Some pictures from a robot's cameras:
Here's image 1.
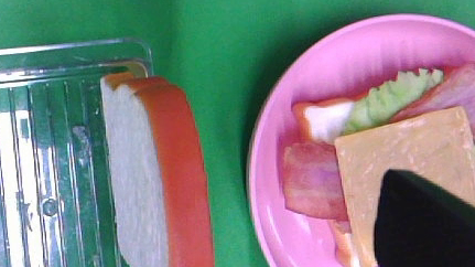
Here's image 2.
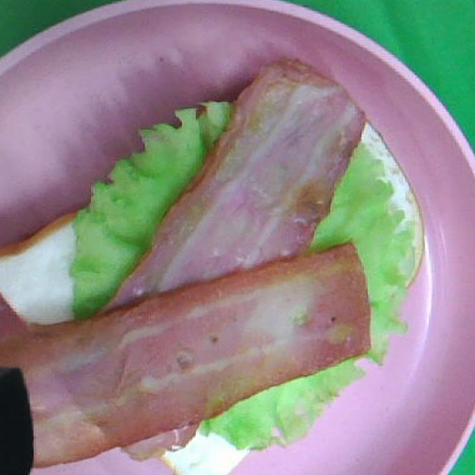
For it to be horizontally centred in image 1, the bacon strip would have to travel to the left.
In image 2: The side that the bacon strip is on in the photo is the left.
